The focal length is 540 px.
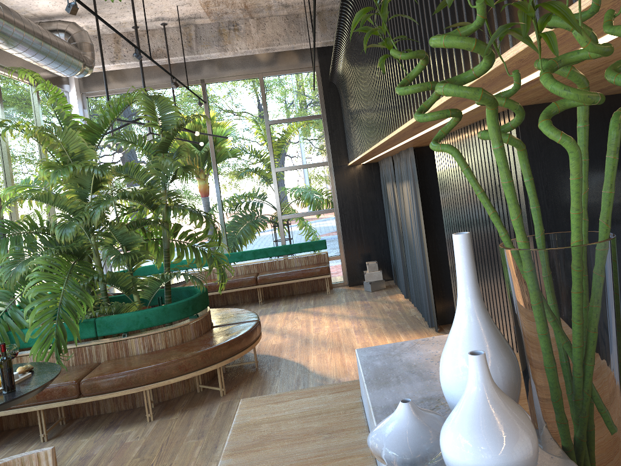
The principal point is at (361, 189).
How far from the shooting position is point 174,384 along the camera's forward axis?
4.92m

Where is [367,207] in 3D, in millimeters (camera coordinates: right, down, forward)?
(91, 293, 9112)

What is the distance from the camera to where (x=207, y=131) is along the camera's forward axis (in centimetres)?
910

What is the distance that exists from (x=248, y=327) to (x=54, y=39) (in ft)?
12.7

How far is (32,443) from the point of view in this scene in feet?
14.1

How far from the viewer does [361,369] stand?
151 cm

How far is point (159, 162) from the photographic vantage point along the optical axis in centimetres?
551

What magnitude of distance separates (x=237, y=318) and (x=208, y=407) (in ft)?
4.03

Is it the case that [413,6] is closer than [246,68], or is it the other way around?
[413,6]

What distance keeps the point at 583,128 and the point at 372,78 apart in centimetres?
396

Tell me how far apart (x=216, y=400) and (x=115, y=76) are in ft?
20.4

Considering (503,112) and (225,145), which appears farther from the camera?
(225,145)

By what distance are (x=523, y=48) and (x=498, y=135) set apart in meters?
0.67

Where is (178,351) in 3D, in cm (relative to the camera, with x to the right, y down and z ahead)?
(-160, 141, 472)

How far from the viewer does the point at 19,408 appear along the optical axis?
4.23 meters

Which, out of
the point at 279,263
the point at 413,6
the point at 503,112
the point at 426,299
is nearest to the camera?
the point at 413,6

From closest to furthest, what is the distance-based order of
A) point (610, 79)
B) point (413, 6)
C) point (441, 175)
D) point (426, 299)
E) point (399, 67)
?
point (610, 79) < point (413, 6) < point (399, 67) < point (441, 175) < point (426, 299)

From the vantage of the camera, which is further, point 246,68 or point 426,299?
point 246,68

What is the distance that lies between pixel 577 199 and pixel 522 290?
186 millimetres

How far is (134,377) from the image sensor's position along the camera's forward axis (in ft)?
14.2

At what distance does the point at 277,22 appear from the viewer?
8330 mm

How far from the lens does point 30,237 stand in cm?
509

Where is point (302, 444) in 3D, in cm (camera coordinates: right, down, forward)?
(-16, 68, 144)
